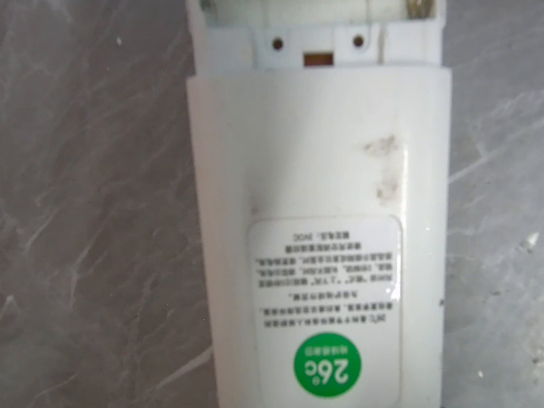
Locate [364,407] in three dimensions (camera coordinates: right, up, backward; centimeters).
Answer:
(2.1, -4.3, -7.0)

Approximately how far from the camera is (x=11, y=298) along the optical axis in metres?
0.145

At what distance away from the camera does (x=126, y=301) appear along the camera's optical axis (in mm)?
123

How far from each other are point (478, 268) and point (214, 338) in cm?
6.6

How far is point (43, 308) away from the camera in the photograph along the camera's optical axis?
139mm

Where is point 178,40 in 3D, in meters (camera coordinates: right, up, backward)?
(-0.024, 0.041, -0.103)

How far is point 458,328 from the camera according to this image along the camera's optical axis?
0.080m

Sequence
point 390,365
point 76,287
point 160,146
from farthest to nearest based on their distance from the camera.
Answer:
1. point 76,287
2. point 160,146
3. point 390,365

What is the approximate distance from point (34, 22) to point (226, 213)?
3.71 inches

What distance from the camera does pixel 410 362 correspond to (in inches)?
2.70

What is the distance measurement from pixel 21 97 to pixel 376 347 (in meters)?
0.132

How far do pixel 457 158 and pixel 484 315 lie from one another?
3.8cm

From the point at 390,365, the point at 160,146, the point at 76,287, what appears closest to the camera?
the point at 390,365

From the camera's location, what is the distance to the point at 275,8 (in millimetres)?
77

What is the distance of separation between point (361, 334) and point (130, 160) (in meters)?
0.085

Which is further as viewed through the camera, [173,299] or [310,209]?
[173,299]

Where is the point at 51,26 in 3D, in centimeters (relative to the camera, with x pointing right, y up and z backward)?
(-6.4, 4.8, -12.0)

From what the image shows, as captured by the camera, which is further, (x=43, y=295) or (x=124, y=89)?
(x=43, y=295)

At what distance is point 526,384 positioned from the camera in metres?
0.075

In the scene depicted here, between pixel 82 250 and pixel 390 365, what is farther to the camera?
pixel 82 250

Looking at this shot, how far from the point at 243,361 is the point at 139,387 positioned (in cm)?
7.2

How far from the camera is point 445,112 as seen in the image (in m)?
0.065

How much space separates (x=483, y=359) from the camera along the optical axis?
0.078 m
